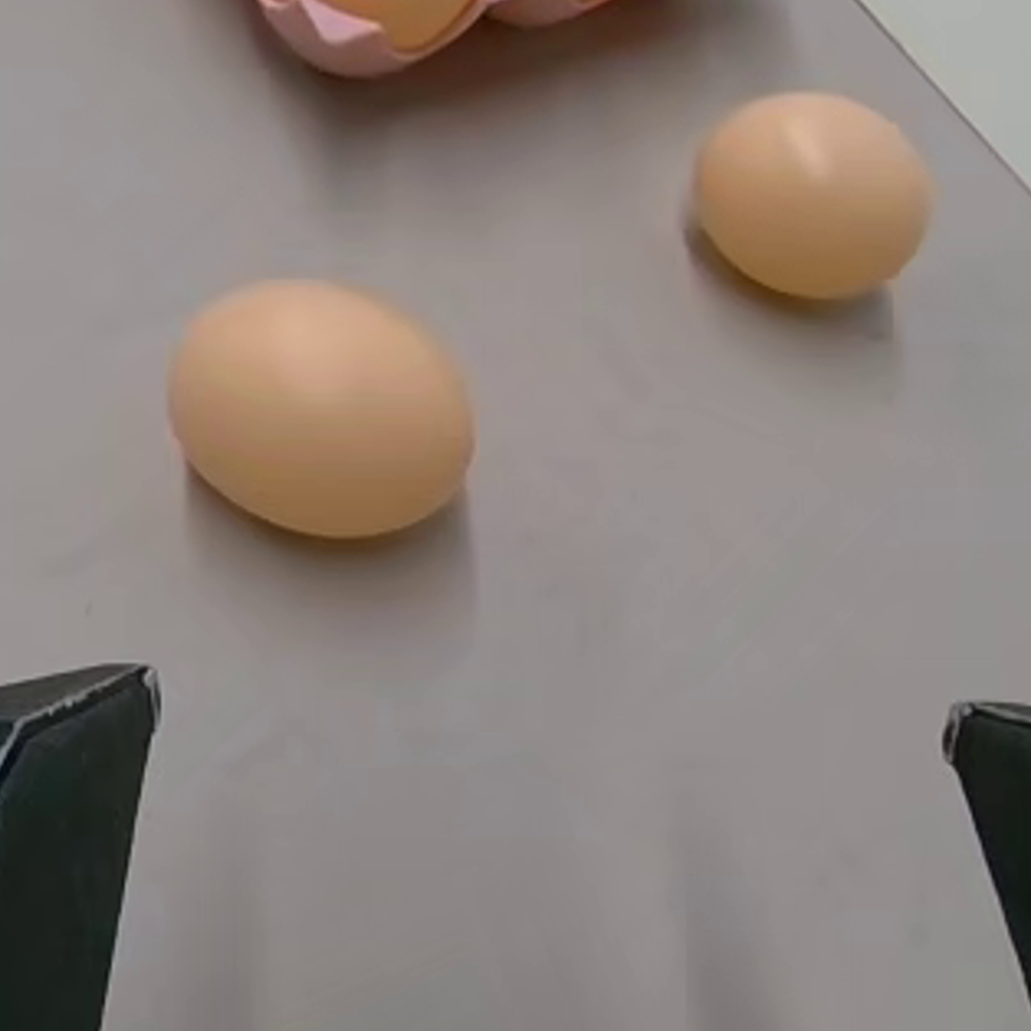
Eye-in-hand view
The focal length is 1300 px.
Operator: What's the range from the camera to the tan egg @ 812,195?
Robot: Close to 25.0 cm.
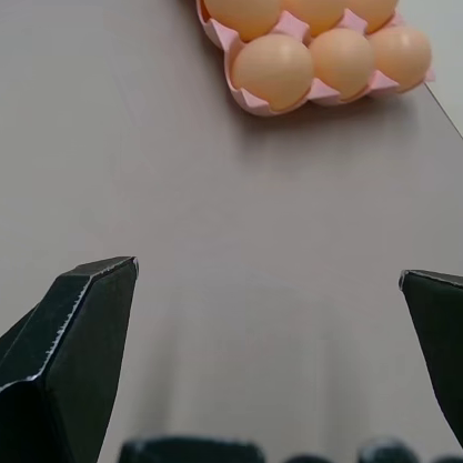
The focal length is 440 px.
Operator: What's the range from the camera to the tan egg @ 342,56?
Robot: Close to 24.6 cm.
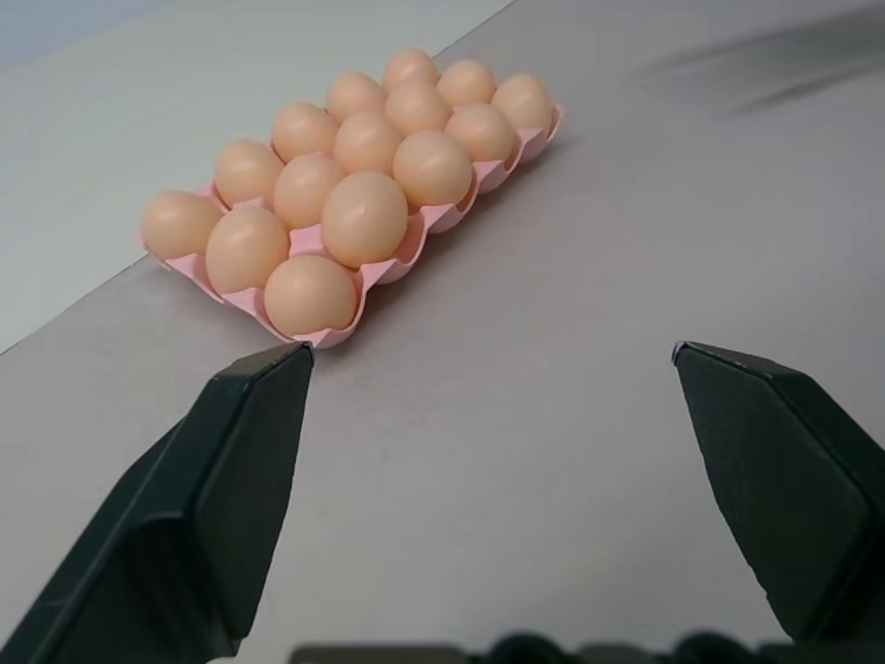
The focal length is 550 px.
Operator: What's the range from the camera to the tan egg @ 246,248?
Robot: Close to 26.3 cm.
